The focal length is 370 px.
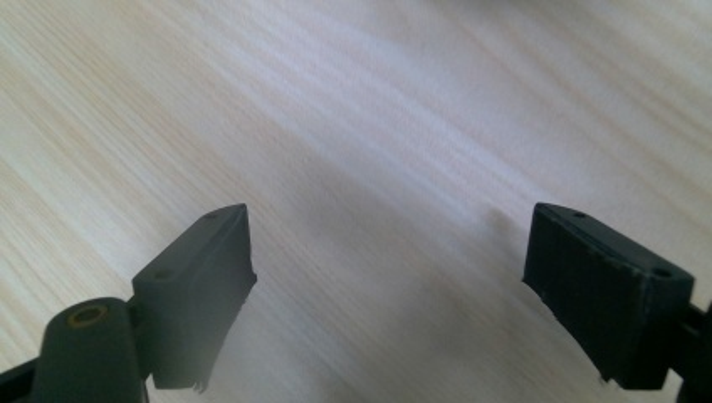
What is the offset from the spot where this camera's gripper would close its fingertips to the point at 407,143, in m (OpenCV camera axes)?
(0.009, -0.026, 0.012)

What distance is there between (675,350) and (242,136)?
5.05 inches

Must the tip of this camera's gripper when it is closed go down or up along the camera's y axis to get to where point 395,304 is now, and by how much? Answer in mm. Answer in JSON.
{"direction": "down", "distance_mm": 29}

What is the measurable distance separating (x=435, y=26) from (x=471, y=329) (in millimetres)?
104

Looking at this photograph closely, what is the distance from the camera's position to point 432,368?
122 millimetres

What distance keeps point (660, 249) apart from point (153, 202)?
174mm

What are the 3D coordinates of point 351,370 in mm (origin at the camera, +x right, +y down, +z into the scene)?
(-1, 58, 125)

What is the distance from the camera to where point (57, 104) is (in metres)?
0.142

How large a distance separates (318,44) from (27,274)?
0.144m

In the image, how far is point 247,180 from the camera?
0.431 feet

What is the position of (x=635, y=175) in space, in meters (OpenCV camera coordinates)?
(0.089, -0.008, 0.115)

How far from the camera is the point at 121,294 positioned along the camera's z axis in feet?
0.448

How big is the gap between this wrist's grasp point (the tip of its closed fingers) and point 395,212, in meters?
0.013

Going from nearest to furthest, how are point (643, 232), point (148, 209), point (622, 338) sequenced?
1. point (622, 338)
2. point (643, 232)
3. point (148, 209)

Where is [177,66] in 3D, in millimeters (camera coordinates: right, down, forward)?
(-67, -51, 136)

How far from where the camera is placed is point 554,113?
119mm

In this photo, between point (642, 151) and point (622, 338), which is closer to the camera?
point (622, 338)

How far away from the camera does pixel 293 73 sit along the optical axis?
0.428 feet

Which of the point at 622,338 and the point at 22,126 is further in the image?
the point at 22,126

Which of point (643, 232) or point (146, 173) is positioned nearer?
point (643, 232)

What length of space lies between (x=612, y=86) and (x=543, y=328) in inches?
3.21

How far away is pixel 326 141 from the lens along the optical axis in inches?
5.05

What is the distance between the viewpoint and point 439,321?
4.81 inches

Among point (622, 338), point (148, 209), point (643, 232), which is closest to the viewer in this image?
point (622, 338)

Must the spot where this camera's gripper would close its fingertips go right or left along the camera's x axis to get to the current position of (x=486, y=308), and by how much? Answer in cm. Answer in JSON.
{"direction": "right", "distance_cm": 3.4}

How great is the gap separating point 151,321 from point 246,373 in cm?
7.8

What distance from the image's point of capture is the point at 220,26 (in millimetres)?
135
